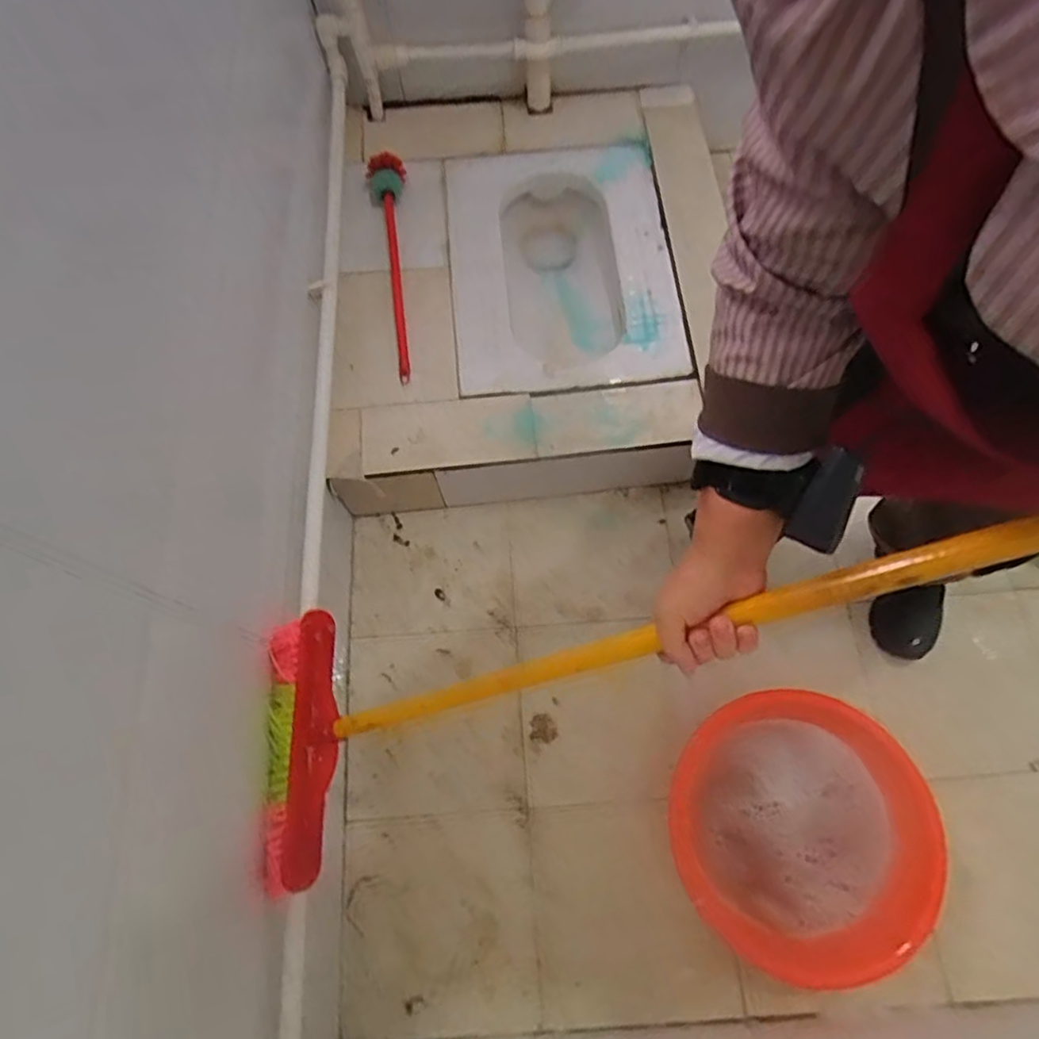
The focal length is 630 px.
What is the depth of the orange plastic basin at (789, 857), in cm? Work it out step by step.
Opposite edges: (807, 690), (807, 990)
Actual size ≈ 43.7 cm
Apparent size = 990 − 690 = 300 px
Depth = focal length × actual size / apparent size = 630 × 43.7 / 300 = 91.8 cm
